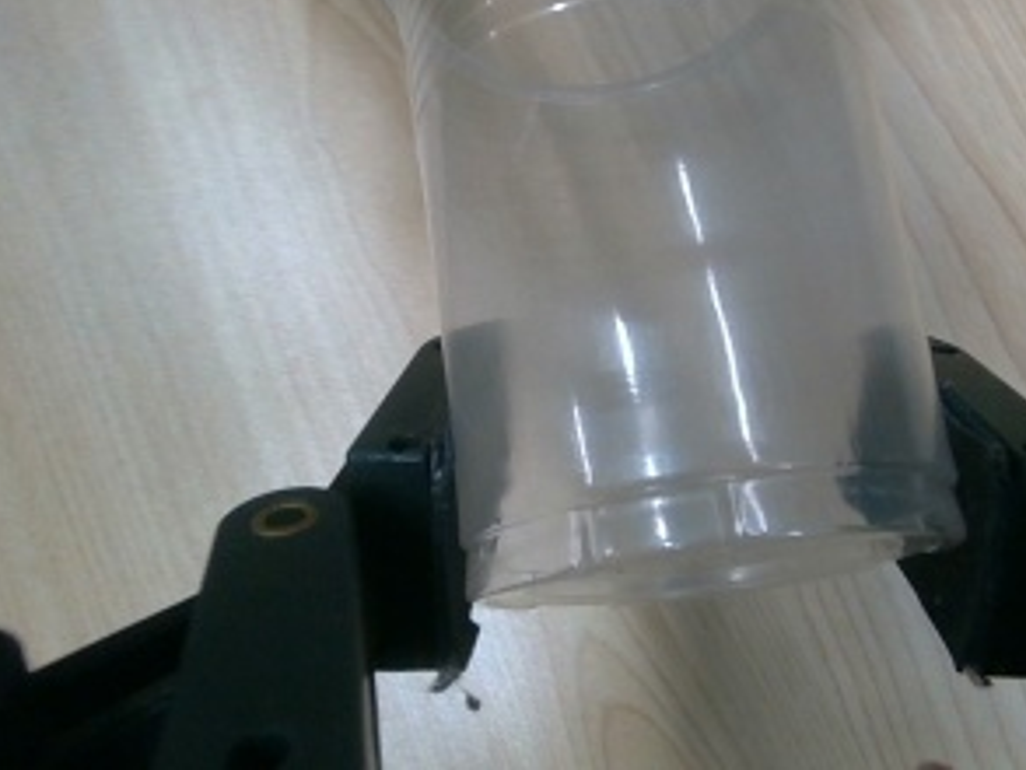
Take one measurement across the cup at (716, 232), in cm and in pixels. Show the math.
Real size ≈ 4.9 cm
Endpoints: (441, 277), (890, 205)
Size in pixels = √((890 − 441)² + (277 − 205)²) = 455 px
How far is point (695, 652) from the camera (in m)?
0.163
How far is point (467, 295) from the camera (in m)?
0.080
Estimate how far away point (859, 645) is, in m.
0.164
